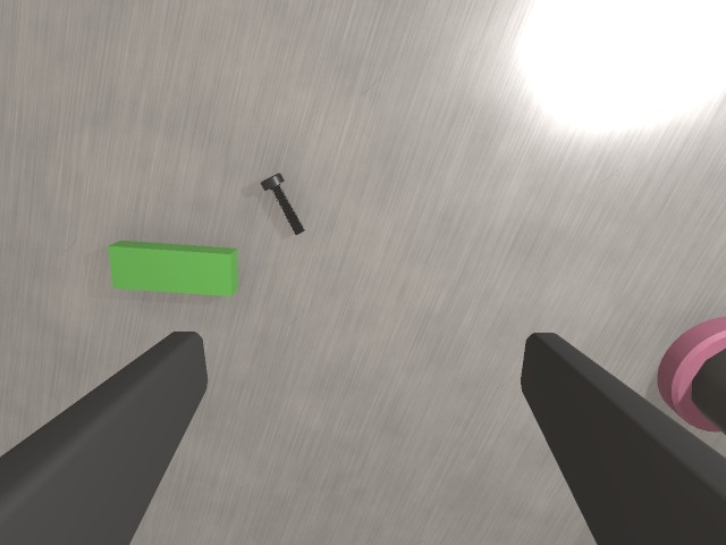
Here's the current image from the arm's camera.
### Compute the depth of the block near (174,268) in camera coordinates. Reply in plain English.
The block near (174,268) sits about 30.3 centimeters away.

### Along the viewing direction, how far away is the bolt near (283,201)? Reply in plain English.
About 29.4 centimeters.

### Distance of the spot at pixel (247,183) from the lens? Reply in plain English.
Its depth is about 30.0 centimeters.

### How far back from the lens is the spot at pixel (495,438)? Reply in plain English.
Close to 36.2 centimeters.

### From the camera, how far is the spot at pixel (115,140)? Reply in plain English.
About 29.3 centimeters.

### Along the viewing direction, how far away is the spot at pixel (251,223)? Reply in plain English.
It's 30.9 centimeters away.

### Need the farther of the spot at pixel (509,492) and the spot at pixel (432,235) from the camera. Reply in plain English.
The farther one is the spot at pixel (509,492).

### What depth would a depth sensor at the camera report for the spot at pixel (631,105)? Reply in plain English.
Estimated at 28.0 centimeters.

